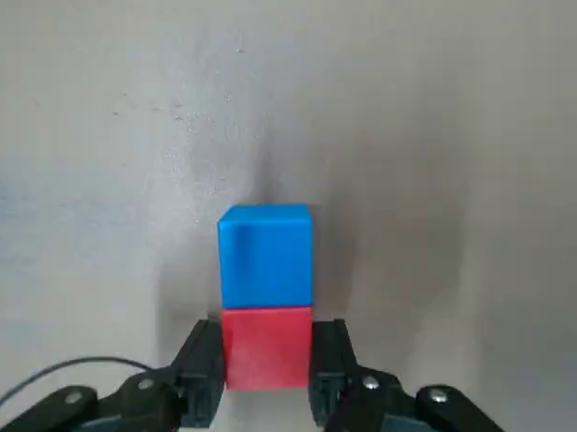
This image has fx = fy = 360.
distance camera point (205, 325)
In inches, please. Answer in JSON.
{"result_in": 5.5}

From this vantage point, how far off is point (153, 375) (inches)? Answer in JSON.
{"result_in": 4.1}

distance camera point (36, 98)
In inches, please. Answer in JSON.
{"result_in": 6.4}

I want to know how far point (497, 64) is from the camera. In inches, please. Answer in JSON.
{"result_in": 6.5}

